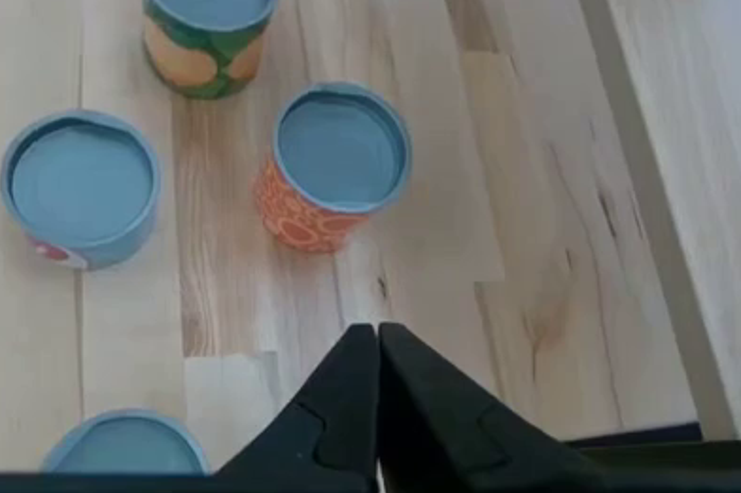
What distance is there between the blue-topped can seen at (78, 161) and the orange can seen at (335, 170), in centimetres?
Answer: 11.4cm
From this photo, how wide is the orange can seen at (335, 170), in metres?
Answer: 0.059m
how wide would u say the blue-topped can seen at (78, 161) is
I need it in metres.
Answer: 0.064m
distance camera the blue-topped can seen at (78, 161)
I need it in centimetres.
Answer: 27.1cm
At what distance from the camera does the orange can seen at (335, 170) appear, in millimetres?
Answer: 276mm
